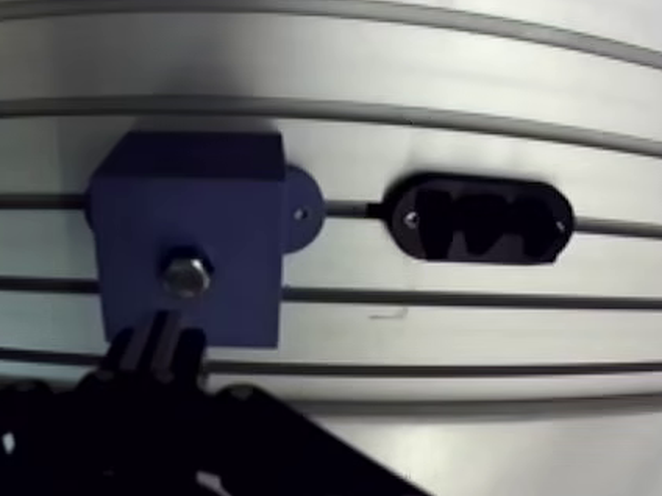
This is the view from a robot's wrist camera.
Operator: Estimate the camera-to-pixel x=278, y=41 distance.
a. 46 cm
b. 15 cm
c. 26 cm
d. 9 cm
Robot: c
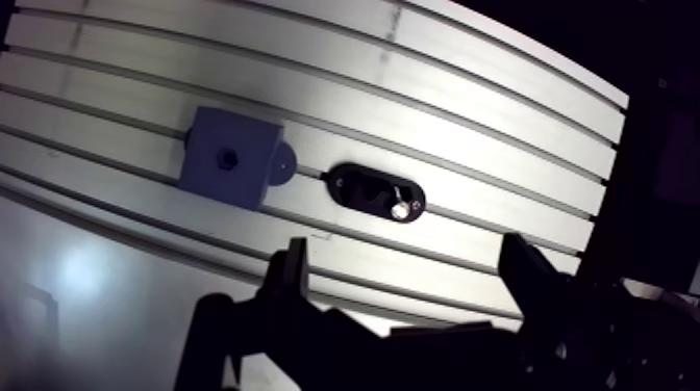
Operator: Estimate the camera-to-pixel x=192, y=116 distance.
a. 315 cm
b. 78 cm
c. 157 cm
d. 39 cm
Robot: d
